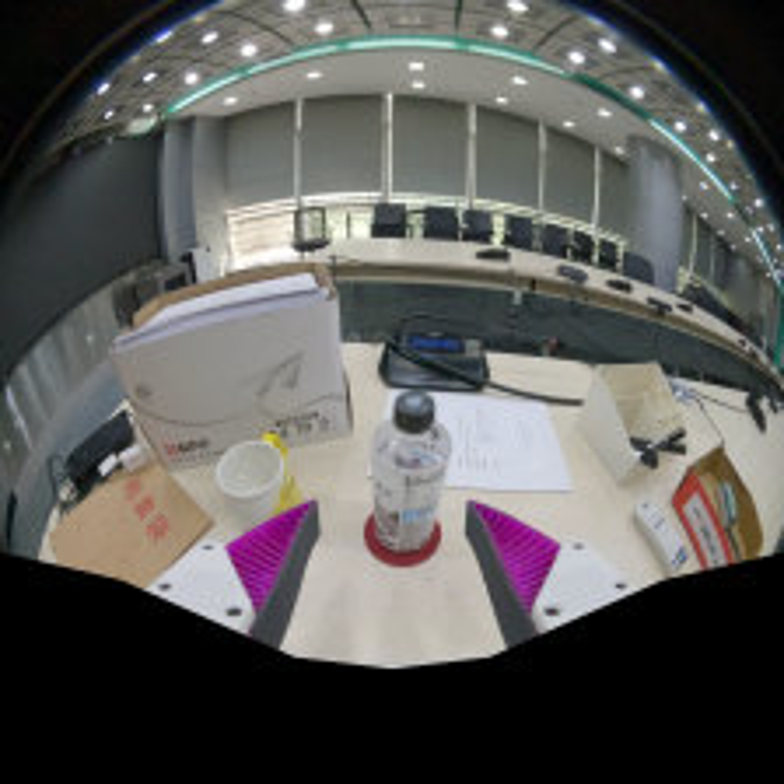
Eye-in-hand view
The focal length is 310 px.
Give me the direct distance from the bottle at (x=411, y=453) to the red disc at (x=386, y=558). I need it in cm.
16.0 centimetres

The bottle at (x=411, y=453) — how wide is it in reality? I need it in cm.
5.9 centimetres

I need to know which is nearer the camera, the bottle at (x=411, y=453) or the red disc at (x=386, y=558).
the bottle

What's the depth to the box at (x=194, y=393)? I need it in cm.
32.1 centimetres

